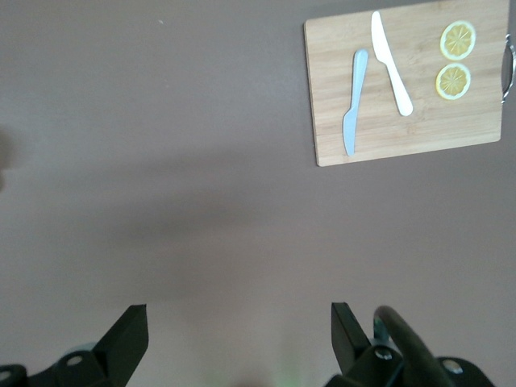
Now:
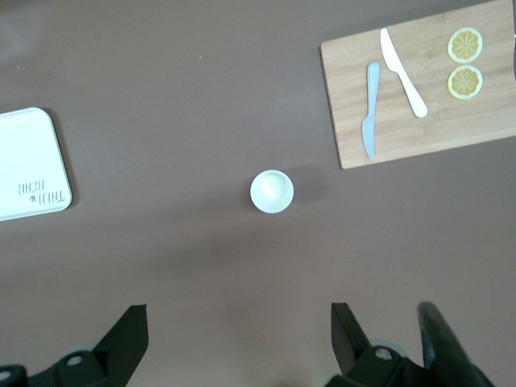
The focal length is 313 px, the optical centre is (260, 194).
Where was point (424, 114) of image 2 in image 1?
[409, 113]
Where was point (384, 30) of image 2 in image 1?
[377, 13]
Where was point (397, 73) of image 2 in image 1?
[385, 65]
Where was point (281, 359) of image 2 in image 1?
[242, 361]
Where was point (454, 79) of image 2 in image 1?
[443, 77]
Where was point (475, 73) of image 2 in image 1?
[464, 73]
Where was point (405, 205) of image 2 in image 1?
[380, 208]
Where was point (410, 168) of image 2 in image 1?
[389, 169]
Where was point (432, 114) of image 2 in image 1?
[417, 113]
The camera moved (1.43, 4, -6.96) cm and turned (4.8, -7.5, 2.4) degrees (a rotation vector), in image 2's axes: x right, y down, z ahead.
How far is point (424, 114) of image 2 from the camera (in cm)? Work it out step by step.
Same point in image 1: (409, 113)
Lens distortion: small
With the camera's turn undone = (409, 113) rotated by (-4.8, 7.5, -2.4) degrees = (456, 128)
Disparity in x = 456 - 424 = 32 px
Pixels from centre = 456 - 260 = 196 px
Depth = (focal length · move right - pixels from centre · move ahead) / disparity = (313 · 1.43 - 196 · (-6.96)) / 32 = (447.59 - (-1364.16)) / 32 = 1811.75 / 32 = 56.6 cm
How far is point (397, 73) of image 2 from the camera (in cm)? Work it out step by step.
Same point in image 1: (385, 65)
Lens distortion: small
With the camera's turn undone = (385, 65) rotated by (-4.8, 7.5, -2.4) degrees = (425, 82)
Disparity in x = 425 - 397 = 28 px
Pixels from centre = 425 - 260 = 165 px
Depth = (focal length · move right - pixels from centre · move ahead) / disparity = (313 · 1.43 - 165 · (-6.96)) / 28 = (447.59 - (-1148.4)) / 28 = 1595.99 / 28 = 57.0 cm
